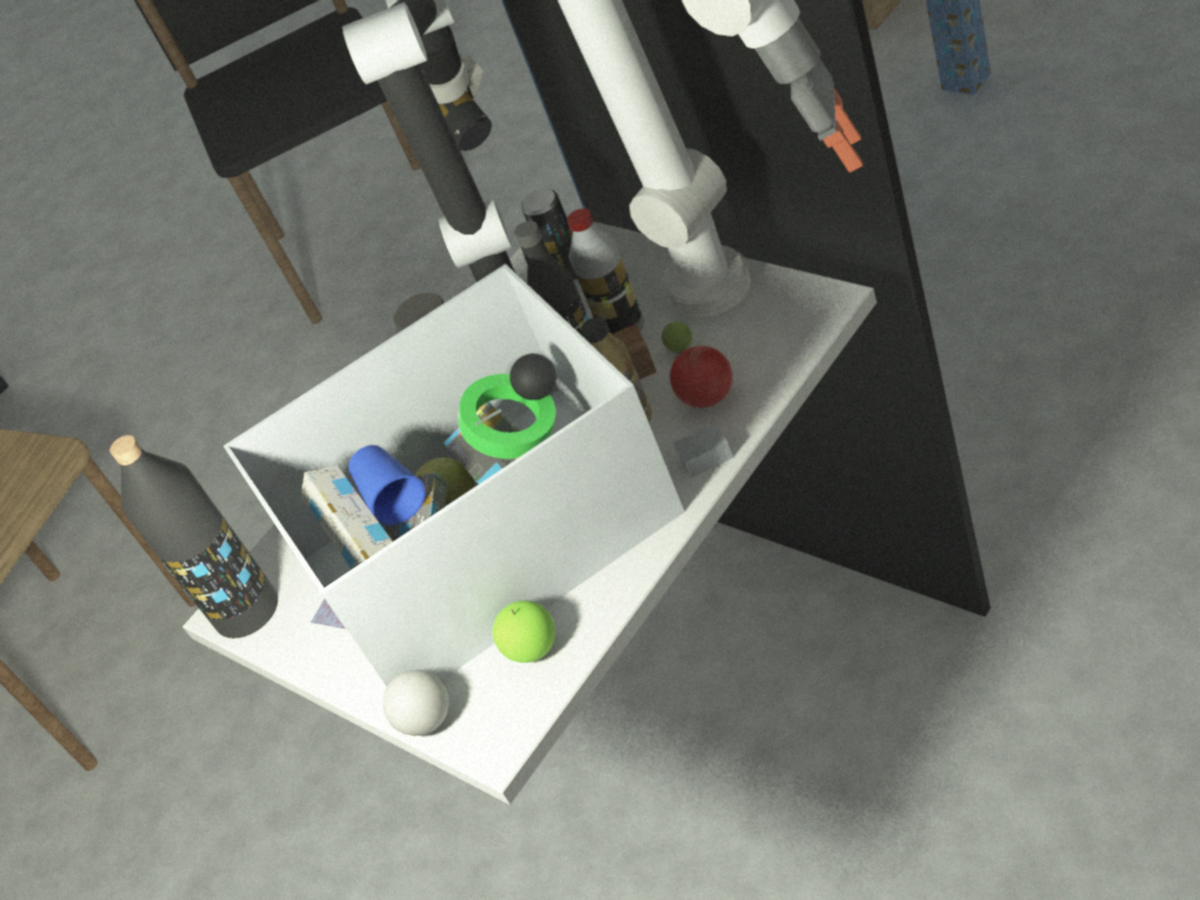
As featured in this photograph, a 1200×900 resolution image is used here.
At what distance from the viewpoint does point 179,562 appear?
1900mm

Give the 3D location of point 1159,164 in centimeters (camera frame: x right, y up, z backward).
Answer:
(111.9, 57.1, -326.9)

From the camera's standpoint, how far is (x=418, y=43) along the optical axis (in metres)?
1.850

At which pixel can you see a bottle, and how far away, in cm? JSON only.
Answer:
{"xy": [602, 274], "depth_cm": 207.9}

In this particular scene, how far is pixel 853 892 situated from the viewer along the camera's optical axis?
7.955 ft

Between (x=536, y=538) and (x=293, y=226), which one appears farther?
(x=293, y=226)

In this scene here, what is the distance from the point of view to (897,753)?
2.558 m

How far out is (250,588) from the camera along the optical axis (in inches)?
77.66

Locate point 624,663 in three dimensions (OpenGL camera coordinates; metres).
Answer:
(0.042, -0.370, -2.833)

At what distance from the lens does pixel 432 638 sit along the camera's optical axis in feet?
5.983

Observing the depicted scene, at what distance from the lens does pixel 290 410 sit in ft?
6.330

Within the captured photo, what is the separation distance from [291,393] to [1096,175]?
5.778ft

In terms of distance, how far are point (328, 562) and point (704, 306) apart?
1.910 ft

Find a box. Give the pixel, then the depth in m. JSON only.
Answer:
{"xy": [343, 515], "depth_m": 1.860}

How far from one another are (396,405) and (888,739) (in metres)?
1.042

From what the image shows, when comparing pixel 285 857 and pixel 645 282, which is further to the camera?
pixel 285 857

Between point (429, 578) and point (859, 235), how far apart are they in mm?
769

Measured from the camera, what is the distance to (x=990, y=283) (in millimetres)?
3187

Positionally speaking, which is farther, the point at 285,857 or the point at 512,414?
the point at 285,857
